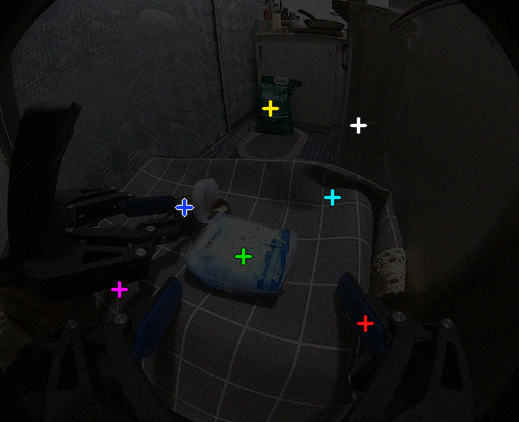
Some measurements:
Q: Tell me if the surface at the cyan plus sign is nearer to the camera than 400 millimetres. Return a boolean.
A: true
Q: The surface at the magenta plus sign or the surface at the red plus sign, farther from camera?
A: the surface at the magenta plus sign
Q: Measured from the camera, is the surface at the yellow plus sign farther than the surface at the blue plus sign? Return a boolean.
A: true
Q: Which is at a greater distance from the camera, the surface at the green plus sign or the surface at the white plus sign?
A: the surface at the white plus sign
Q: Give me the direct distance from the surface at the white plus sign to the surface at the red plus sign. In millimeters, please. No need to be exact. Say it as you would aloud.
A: four hundred seventy-seven millimetres
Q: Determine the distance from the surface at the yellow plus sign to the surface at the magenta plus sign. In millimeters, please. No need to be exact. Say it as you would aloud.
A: one thousand three hundred thirty-five millimetres
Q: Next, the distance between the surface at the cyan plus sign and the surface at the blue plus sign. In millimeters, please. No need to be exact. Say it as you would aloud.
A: one hundred thirty-six millimetres
